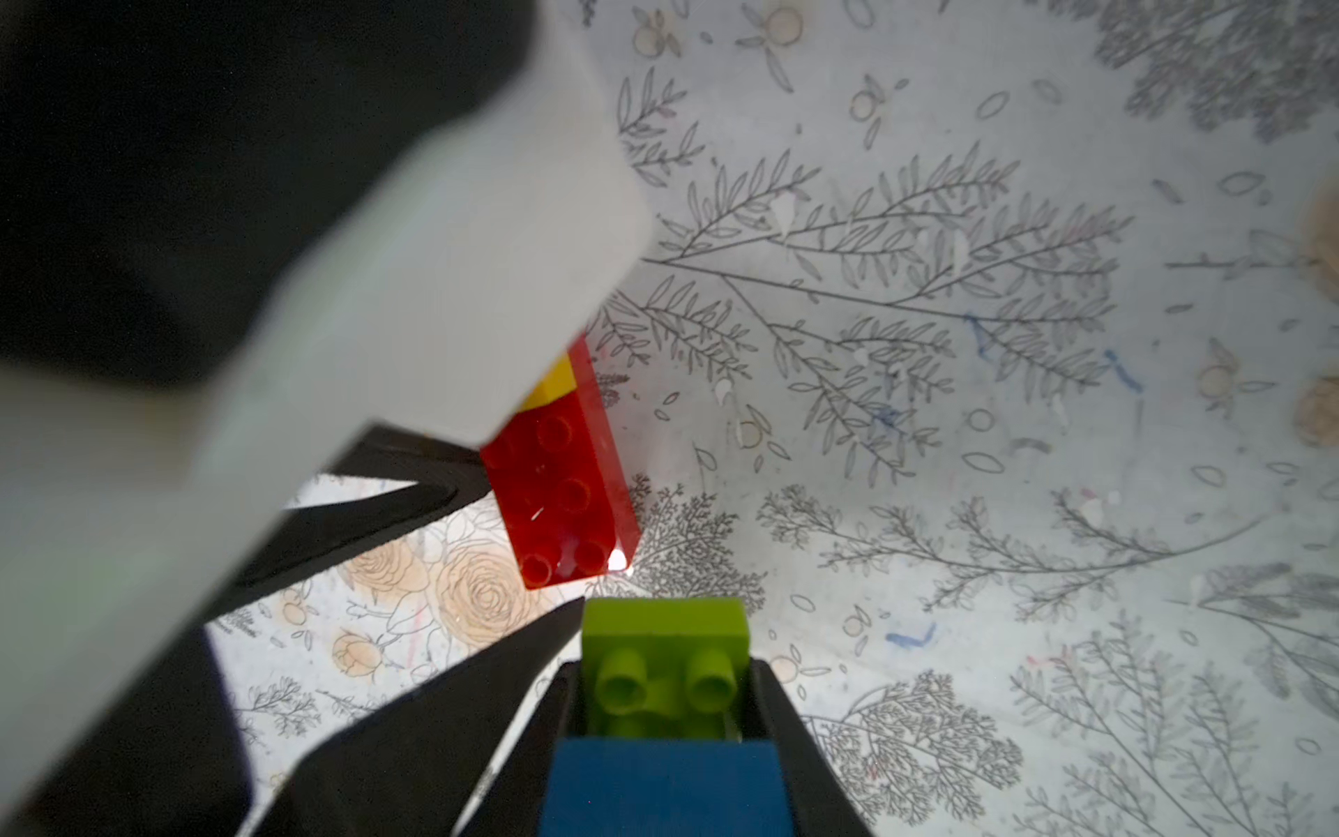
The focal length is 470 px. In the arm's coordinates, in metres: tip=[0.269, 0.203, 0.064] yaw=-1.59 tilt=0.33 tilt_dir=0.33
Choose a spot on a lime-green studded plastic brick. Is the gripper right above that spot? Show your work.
Lime-green studded plastic brick: at (662, 649)
Spot straight below the gripper: (665, 685)
Error right in the image ≈ 0.000 m
Error up in the image ≈ 0.012 m
Image right, in the arm's axes = (cos(yaw), sin(yaw)) = (cos(-1.59), sin(-1.59)) = (-0.019, -1.000)
Image up, in the arm's axes = (-sin(yaw), cos(yaw)) = (1.000, -0.019)
Move = error right · image right + error up · image up = 0.000 · (-0.019, -1.000) + 0.012 · (1.000, -0.019) = (0.012, 0.000) m
Goal = tip + move = (0.269, 0.203) + (0.012, 0.000) = (0.281, 0.203) m
Distance to move = √(0.012² + 0.000²) = 0.012 m
Lined up (within 0.02 m)? 0.012 < 0.02, so yes
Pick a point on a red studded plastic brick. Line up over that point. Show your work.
Red studded plastic brick: at (551, 460)
Spot straight below the gripper: (665, 685)
Error right in the image ≈ -0.032 m
Error up in the image ≈ 0.037 m
Image right, in the arm's axes = (cos(yaw), sin(yaw)) = (cos(-1.59), sin(-1.59)) = (-0.019, -1.000)
Image up, in the arm's axes = (-sin(yaw), cos(yaw)) = (1.000, -0.019)
Move = error right · image right + error up · image up = -0.032 · (-0.019, -1.000) + 0.037 · (1.000, -0.019) = (0.038, 0.031) m
Goal = tip + move = (0.269, 0.203) + (0.038, 0.031) = (0.307, 0.234) m
Distance to move = √(0.038² + 0.031²) = 0.049 m
Lined up before the move (within 0.02 m)? 0.049 ≥ 0.02, so no
